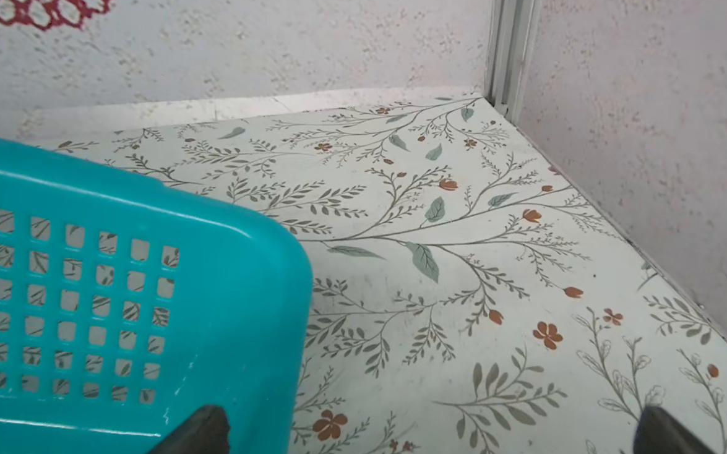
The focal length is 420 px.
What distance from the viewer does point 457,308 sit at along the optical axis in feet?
0.83

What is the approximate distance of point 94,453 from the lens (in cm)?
20.2

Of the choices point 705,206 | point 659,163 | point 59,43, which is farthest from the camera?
point 59,43

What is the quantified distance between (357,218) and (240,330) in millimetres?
159

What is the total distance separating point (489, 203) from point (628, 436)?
18.0 centimetres

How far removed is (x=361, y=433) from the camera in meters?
0.21

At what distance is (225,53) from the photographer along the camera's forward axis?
0.46 meters

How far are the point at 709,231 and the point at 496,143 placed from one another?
0.636ft

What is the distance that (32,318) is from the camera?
0.20 meters

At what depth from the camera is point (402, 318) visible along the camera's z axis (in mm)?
252

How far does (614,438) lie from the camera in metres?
0.19

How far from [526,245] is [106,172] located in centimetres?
24.5

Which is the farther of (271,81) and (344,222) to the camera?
(271,81)

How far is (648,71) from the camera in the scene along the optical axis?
1.001 feet

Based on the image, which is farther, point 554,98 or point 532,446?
point 554,98

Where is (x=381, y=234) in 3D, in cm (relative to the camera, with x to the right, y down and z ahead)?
(1.6, 0.4, 30.8)

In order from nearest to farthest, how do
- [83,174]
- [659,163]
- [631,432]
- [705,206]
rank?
[83,174], [631,432], [705,206], [659,163]

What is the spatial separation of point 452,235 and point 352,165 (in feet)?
0.40

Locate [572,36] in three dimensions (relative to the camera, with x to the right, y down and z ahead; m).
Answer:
(0.217, -0.186, 0.390)

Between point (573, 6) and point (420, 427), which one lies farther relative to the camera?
point (573, 6)

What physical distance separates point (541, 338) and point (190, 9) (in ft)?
1.39

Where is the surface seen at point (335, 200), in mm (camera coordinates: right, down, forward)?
(-20, -21, 341)

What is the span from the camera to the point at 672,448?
0.07 metres
